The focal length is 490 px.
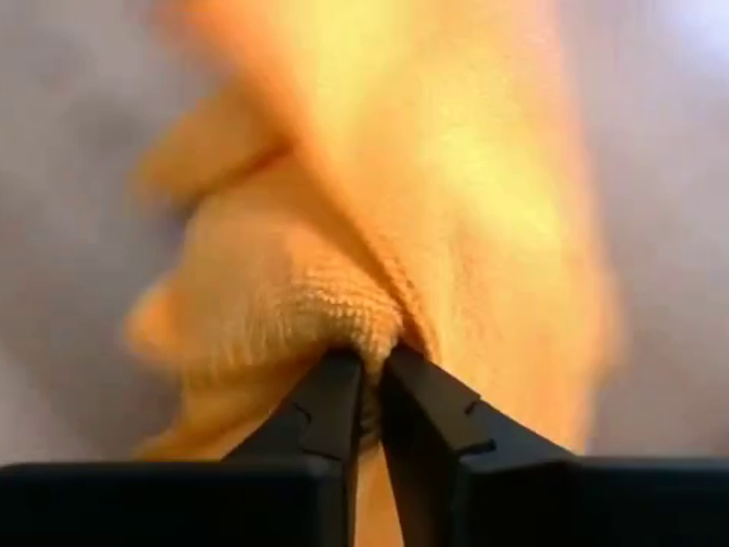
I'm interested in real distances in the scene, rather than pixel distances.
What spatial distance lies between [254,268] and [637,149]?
145 mm

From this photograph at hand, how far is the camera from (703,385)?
0.587ft

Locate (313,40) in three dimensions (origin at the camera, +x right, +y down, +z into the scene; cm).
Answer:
(-1.4, -6.1, 12.9)

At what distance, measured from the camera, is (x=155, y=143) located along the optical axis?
0.521ft

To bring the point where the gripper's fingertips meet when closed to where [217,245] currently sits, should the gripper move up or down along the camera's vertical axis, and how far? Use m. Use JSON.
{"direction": "up", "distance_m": 0.026}

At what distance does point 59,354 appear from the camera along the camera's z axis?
6.00 inches

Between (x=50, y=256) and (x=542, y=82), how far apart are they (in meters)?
0.175

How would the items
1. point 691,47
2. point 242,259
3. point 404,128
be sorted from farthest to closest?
point 691,47 > point 404,128 > point 242,259

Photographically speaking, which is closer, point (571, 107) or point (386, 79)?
point (386, 79)

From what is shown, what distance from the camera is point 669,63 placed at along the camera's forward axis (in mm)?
181

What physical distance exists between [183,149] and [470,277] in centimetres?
9.7

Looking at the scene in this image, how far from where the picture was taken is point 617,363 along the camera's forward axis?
0.175 meters

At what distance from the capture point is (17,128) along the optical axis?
153mm

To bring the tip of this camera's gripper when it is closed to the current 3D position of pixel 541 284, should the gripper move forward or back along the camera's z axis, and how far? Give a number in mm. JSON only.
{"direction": "forward", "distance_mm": 42}

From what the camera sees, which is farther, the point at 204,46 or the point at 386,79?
the point at 204,46

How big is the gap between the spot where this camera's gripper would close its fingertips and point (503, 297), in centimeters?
4.7

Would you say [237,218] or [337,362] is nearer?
[337,362]

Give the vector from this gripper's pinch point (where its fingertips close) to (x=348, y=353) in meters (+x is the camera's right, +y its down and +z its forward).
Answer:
(-0.005, -0.004, -0.013)

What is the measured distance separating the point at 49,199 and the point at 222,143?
6.2 centimetres

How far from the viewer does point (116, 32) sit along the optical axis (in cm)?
15.7

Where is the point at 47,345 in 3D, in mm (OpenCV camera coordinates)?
(-103, 24, 152)

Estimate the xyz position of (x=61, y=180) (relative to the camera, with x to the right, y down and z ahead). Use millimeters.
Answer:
(-100, -31, 154)

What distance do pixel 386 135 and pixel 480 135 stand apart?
0.038m

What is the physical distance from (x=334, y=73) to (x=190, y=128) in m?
0.054

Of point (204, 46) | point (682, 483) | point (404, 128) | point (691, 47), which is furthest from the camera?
point (691, 47)

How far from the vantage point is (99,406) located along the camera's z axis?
0.153 m

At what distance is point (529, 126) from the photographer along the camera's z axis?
169 mm
